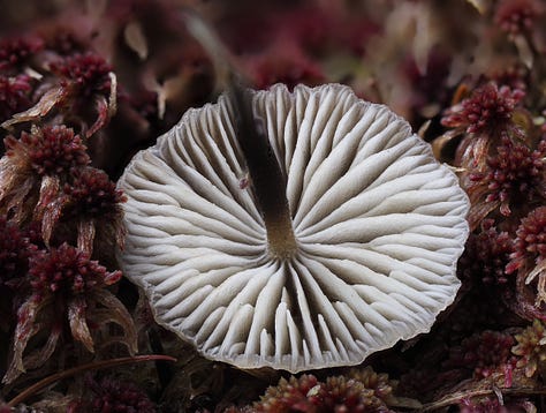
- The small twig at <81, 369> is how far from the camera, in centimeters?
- Around 11.3 centimeters.
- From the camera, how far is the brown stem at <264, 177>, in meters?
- Around 0.113 meters.
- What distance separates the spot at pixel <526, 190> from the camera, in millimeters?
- Around 123 millimeters.
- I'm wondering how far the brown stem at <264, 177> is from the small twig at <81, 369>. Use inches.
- Around 1.0 inches.
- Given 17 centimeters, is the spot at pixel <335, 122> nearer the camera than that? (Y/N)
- Y.
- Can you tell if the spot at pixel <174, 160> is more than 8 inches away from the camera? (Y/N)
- N.
